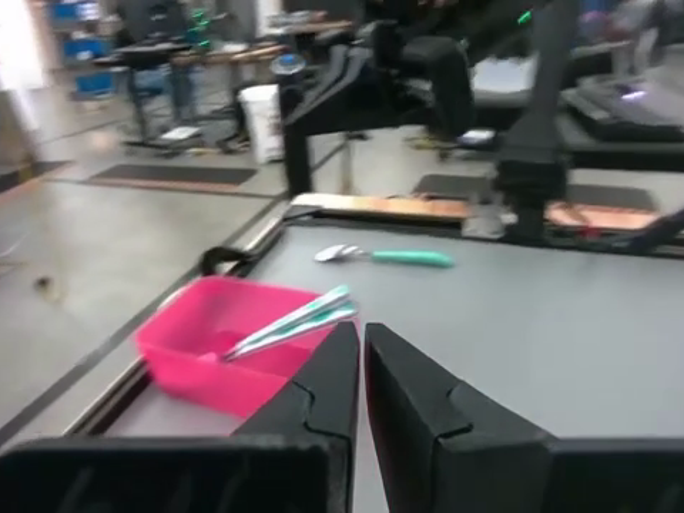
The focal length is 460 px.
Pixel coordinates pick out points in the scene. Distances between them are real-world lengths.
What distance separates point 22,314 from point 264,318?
7.385 feet

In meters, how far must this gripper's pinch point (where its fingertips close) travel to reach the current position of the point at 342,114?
0.260

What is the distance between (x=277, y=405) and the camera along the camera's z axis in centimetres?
6.5

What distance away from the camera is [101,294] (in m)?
2.305

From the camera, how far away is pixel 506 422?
0.204 ft

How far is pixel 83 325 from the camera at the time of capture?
2068 mm

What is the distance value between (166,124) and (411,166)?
288.1 cm

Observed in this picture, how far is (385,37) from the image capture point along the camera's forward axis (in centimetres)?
32.0

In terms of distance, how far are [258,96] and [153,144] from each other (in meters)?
1.541

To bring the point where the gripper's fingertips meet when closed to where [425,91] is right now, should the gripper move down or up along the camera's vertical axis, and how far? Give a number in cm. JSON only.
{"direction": "up", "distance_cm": 13.0}

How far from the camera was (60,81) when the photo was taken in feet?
17.435

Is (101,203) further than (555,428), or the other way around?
(101,203)

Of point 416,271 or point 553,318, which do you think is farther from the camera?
point 416,271

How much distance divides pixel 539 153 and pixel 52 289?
2.535 m

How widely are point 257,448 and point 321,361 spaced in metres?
0.048

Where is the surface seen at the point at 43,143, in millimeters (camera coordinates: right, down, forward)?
(-3318, -1259, 4937)

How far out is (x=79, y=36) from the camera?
5.110m

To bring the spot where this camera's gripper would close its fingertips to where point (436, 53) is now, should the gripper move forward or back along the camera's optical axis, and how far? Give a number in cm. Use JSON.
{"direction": "forward", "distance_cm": 16.4}

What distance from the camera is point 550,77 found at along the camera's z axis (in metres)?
0.582

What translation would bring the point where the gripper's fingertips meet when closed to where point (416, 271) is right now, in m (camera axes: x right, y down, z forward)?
(0.095, 0.000, 0.518)

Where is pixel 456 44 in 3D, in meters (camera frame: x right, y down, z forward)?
(0.068, -0.125, 0.277)

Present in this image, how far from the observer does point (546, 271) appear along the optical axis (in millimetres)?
610

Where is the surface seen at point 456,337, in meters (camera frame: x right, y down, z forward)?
(0.122, 0.087, 0.502)

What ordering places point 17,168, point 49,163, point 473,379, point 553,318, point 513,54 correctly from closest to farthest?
point 513,54, point 473,379, point 553,318, point 17,168, point 49,163

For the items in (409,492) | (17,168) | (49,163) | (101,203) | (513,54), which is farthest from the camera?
(49,163)

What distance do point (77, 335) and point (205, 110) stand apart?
12.062 ft

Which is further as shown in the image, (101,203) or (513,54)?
(101,203)
